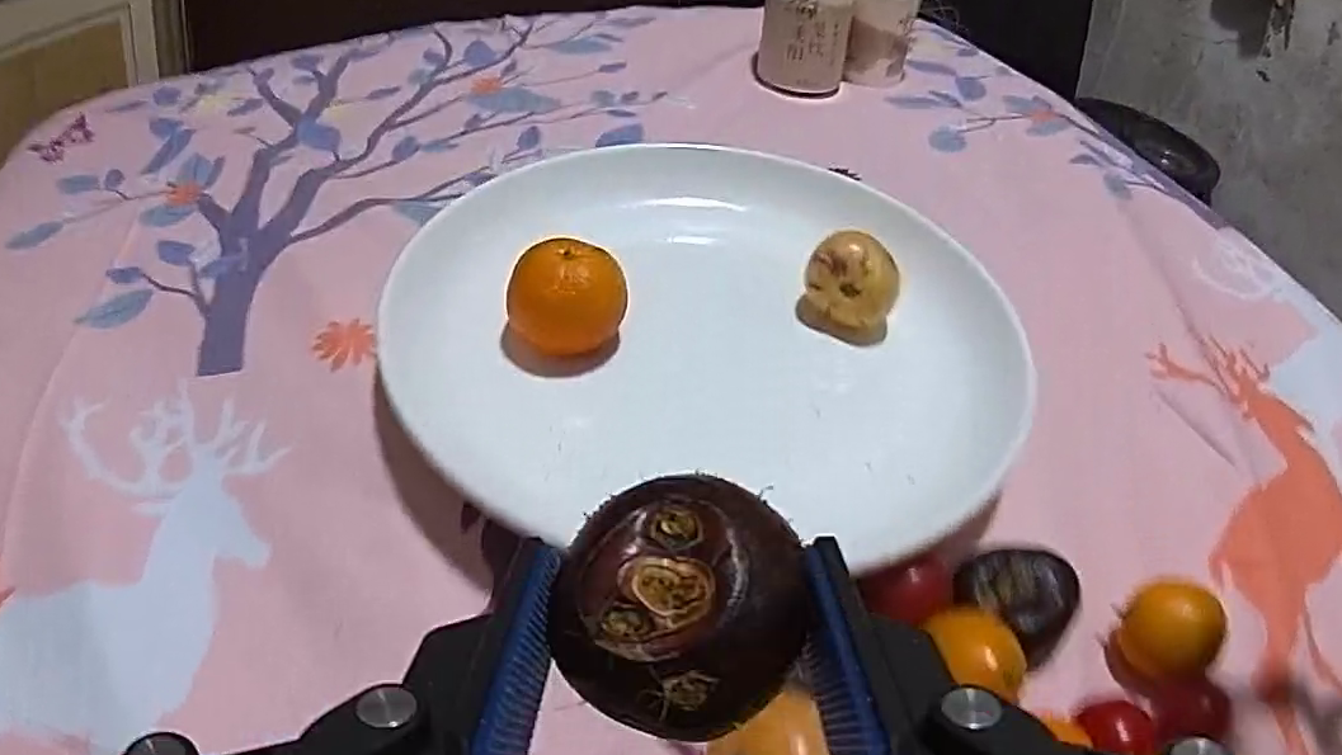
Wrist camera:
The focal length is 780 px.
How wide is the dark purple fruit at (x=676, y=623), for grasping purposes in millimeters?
approx. 37 mm
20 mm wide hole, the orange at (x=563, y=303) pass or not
no
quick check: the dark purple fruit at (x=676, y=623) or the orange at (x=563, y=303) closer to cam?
the dark purple fruit
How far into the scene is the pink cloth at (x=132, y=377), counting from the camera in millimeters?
approx. 287 mm
